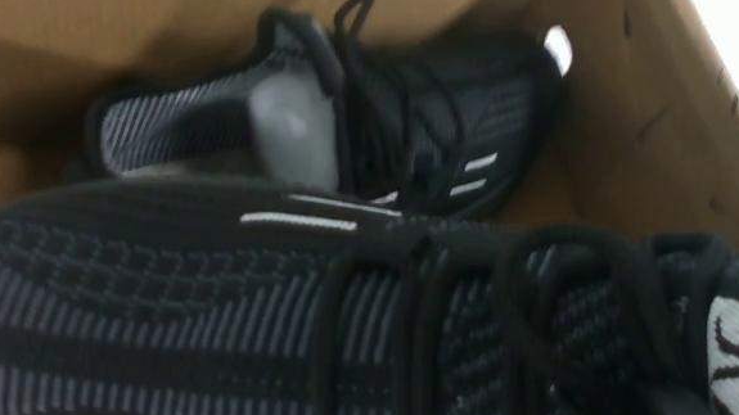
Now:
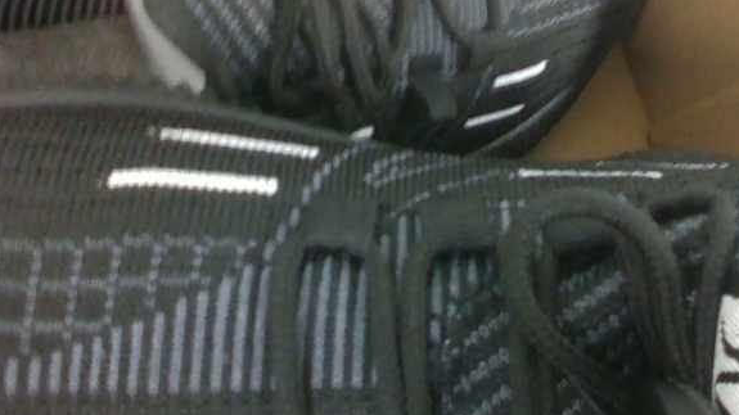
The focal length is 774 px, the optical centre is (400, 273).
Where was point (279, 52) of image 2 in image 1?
[348, 153]
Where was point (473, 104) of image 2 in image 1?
[454, 180]
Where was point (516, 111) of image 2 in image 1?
[482, 183]
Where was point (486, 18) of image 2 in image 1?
[457, 133]
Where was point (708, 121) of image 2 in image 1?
[608, 188]
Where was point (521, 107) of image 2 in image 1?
[484, 180]
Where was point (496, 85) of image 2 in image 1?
[467, 168]
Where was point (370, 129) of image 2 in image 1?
[396, 192]
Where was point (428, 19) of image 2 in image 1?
[424, 134]
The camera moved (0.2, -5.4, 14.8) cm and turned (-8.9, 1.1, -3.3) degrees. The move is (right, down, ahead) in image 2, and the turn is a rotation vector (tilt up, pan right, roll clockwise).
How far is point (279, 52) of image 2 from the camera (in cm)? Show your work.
In image 1: (348, 153)
Lens distortion: small
Corrected for the turn = (348, 153) rotated by (8.9, -1.1, 3.3) degrees = (342, 22)
Shift in x = 342 - 279 = 63 px
Pixels from centre = 342 - 400 = -58 px
Depth = (focal length * move right - pixels from centre * move ahead) / shift = (774 * 0.2 - (-58) * 14.8) / 63 = (154.8 - (-858.4)) / 63 = 1013.2 / 63 = 16.1 cm
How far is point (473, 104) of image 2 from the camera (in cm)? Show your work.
In image 1: (454, 180)
Lens distortion: small
Corrected for the turn = (454, 180) rotated by (8.9, -1.1, 3.3) degrees = (449, 58)
Shift in y = 58 - 104 = -46 px
Pixels from centre = 58 - 273 = -215 px
Depth = (focal length * move down - pixels from centre * move ahead) / shift = (774 * (-5.4) - (-215) * 14.8) / (-46) = (-4179.6 - (-3182)) / (-46) = -997.6 / (-46) = 21.7 cm
